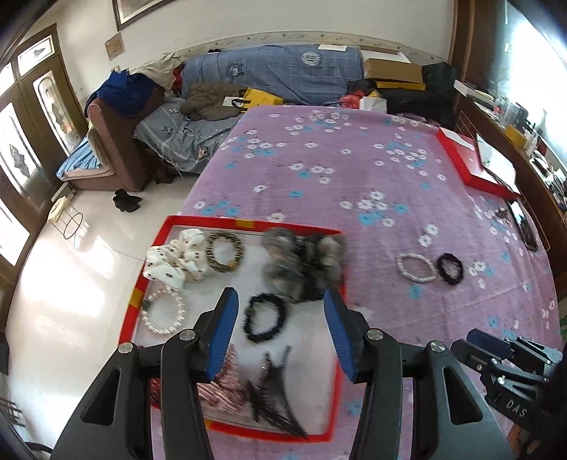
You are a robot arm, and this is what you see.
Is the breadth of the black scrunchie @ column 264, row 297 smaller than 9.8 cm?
Yes
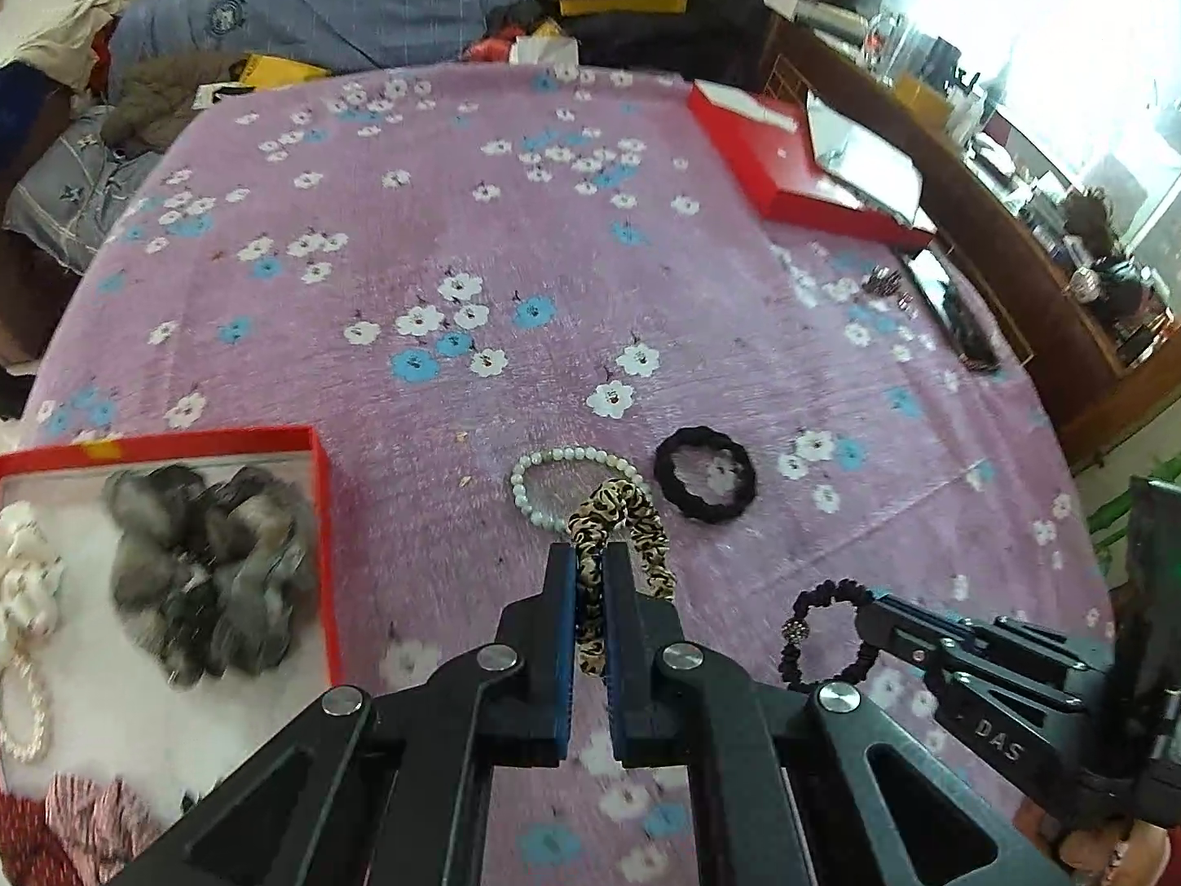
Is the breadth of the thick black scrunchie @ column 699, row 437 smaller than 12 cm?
Yes
